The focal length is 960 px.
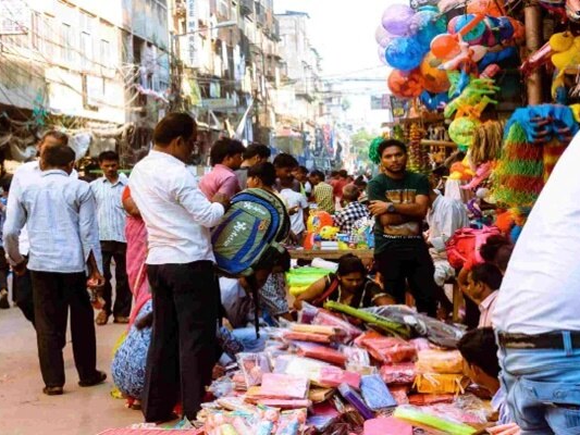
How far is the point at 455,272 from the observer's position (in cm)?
811

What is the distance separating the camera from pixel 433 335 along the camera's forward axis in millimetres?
6715

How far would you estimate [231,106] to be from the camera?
49551mm

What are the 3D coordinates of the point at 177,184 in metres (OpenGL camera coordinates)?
(-0.66, 0.20, -5.66)

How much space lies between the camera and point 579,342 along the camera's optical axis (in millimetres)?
2483

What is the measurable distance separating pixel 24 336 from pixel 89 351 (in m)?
2.95

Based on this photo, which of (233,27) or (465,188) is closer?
(465,188)

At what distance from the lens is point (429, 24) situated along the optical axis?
11.5m

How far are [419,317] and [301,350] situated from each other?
47.0 inches

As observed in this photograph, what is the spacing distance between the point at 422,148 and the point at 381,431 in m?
9.34

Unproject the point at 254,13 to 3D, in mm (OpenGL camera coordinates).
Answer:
(-2880, 16359, -77052)

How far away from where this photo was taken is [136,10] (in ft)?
126

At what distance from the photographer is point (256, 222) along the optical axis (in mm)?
6183

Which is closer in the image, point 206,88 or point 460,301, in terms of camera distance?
point 460,301

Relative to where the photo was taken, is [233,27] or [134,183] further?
[233,27]

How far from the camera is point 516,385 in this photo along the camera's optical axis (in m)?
2.66

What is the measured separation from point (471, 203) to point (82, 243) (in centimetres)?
430

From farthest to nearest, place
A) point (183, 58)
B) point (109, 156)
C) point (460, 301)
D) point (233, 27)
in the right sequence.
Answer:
point (233, 27)
point (183, 58)
point (109, 156)
point (460, 301)

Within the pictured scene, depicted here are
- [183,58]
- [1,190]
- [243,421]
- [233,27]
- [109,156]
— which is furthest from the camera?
[233,27]

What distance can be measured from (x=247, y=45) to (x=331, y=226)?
2321 inches

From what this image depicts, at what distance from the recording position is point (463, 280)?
20.9 ft

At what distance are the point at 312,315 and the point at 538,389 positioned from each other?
4620mm

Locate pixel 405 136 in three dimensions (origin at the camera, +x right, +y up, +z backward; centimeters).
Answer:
(182, 128, -1517)
